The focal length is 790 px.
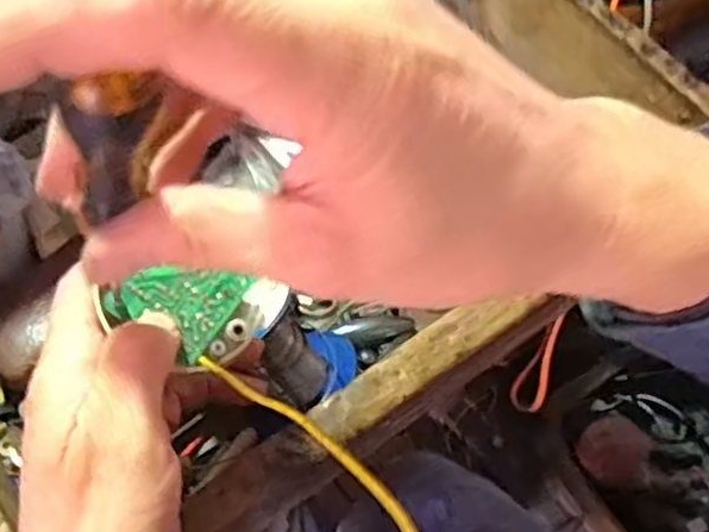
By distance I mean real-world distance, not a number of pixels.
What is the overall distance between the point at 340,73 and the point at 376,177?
0.088 ft

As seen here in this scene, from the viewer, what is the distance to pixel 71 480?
227mm

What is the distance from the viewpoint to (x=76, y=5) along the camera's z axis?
0.441 ft

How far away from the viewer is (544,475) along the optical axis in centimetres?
98.7

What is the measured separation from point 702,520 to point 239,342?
2.169 feet

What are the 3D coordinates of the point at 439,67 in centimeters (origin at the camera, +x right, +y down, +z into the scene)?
(1.6, -4.1, 17.5)

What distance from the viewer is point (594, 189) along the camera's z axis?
0.208m

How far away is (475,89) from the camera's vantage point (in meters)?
0.185

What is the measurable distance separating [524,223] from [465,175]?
0.075 ft

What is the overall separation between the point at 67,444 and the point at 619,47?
1.132 feet

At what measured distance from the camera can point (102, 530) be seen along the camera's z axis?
0.223 m

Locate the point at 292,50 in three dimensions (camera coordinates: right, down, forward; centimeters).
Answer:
(-1.3, -4.1, 15.3)

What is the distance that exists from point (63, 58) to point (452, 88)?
83 mm

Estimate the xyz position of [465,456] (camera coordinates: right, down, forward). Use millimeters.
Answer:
(133, 239, 1026)

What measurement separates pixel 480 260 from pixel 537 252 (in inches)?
0.62

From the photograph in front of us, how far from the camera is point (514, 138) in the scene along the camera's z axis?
19.1 cm

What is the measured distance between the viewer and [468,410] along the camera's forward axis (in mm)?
1032

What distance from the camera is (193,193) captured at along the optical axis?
0.640 ft
